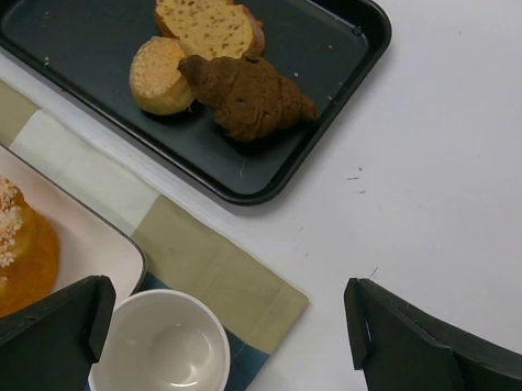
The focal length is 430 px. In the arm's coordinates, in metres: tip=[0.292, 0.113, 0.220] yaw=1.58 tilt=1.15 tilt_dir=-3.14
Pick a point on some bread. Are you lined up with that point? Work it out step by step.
Bread: at (196, 12)
Going straight down, the gripper lands at: (234, 326)
Offset right in the image ≈ -0.038 m
Offset up in the image ≈ 0.278 m
Image right, in the arm's axes = (cos(yaw), sin(yaw)) = (cos(1.58), sin(1.58)) = (-0.009, 1.000)
Image up, in the arm's axes = (-sin(yaw), cos(yaw)) = (-1.000, -0.009)
Move = offset right * image right + offset up * image up = -0.038 * (-0.009, 1.000) + 0.278 * (-1.000, -0.009) = (-0.278, -0.041) m
New position = tip + move = (0.292, 0.113) + (-0.278, -0.041) = (0.014, 0.072) m
Distance to move = sqrt((-0.278)^2 + (-0.041)^2) = 0.281 m
Lined up (within 0.02 m)? 0.281 >= 0.02, so no
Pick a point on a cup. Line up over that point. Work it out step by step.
Cup: at (159, 377)
Going straight down, the gripper lands at: (234, 326)
Offset right in the image ≈ -0.055 m
Offset up in the image ≈ -0.037 m
Image right, in the arm's axes = (cos(yaw), sin(yaw)) = (cos(1.58), sin(1.58)) = (-0.009, 1.000)
Image up, in the arm's axes = (-sin(yaw), cos(yaw)) = (-1.000, -0.009)
Move = offset right * image right + offset up * image up = -0.055 * (-0.009, 1.000) + (-0.037) * (-1.000, -0.009) = (0.037, -0.055) m
New position = tip + move = (0.292, 0.113) + (0.037, -0.055) = (0.329, 0.058) m
Distance to move = sqrt(0.037^2 + (-0.055)^2) = 0.066 m
Lined up already (within 0.02 m)? 0.066 >= 0.02, so no
